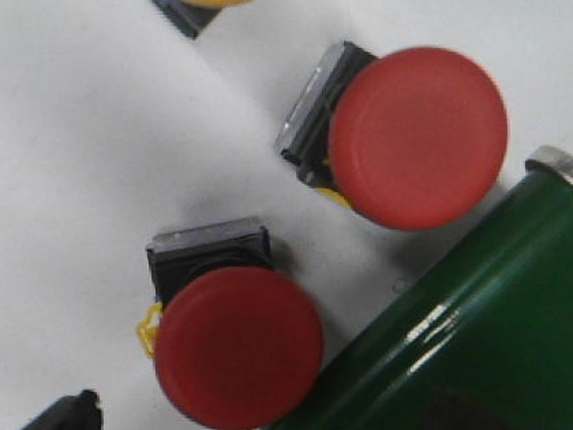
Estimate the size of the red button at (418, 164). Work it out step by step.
True span ≈ 3.7 cm
Opposite edges: (418, 48), (418, 228)
Apparent span = 228 - 48 = 180 px
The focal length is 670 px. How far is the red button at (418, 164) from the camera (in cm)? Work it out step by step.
Distance = focal length × true span / apparent span = 670 × 3.7 / 180 = 13.8 cm
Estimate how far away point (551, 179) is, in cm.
15.9
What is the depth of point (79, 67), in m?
0.20
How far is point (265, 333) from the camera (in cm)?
14.8
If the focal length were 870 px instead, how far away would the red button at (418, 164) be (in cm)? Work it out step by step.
Distance = focal length × true span / apparent span = 870 × 3.7 / 180 = 17.9 cm
